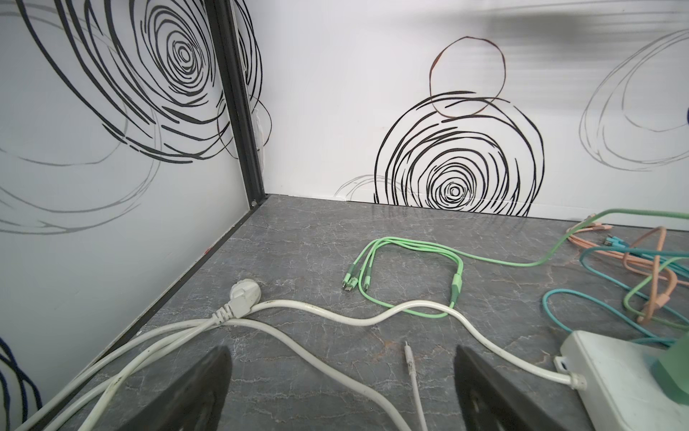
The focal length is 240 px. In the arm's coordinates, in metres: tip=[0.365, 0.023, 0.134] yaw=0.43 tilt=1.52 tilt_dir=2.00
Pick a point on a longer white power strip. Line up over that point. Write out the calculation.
Longer white power strip: pixel (625, 400)
Going straight down, the gripper lands: below the picture
Error right in the picture ~ 0.213 m
Error up in the picture ~ 0.033 m
Picture right, in the arm's axes = (cos(yaw), sin(yaw)) = (cos(0.43), sin(0.43)) = (0.909, 0.417)
Picture up, in the arm's axes = (-sin(yaw), cos(yaw)) = (-0.417, 0.909)
Move = error right * picture right + error up * picture up = 0.213 * (0.909, 0.417) + 0.033 * (-0.417, 0.909) = (0.180, 0.119) m
Goal = tip + move = (0.365, 0.023) + (0.180, 0.119) = (0.545, 0.142) m
Distance to move = sqrt(0.180**2 + 0.119**2) = 0.216 m
Lined up already (within 0.02 m)? 0.216 >= 0.02, so no
